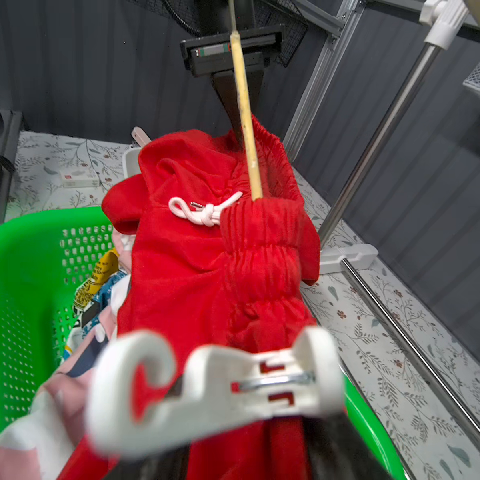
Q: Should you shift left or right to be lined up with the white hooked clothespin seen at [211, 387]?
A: left
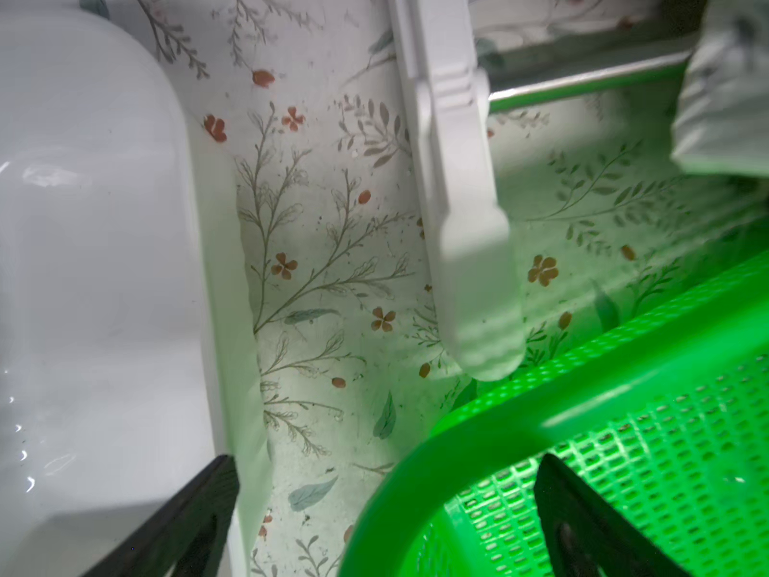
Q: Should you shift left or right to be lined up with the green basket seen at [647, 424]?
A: right
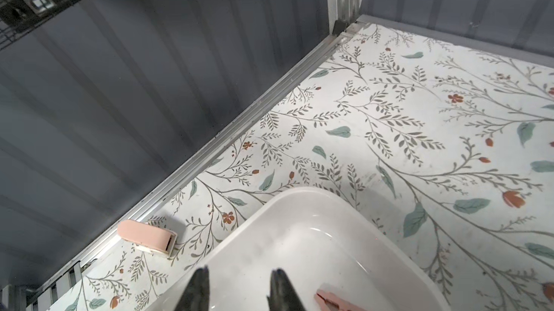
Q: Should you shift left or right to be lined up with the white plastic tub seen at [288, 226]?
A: right
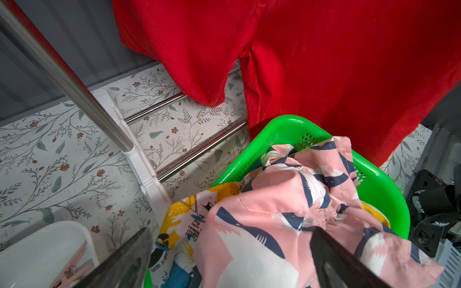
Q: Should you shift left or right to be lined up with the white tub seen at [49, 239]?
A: left
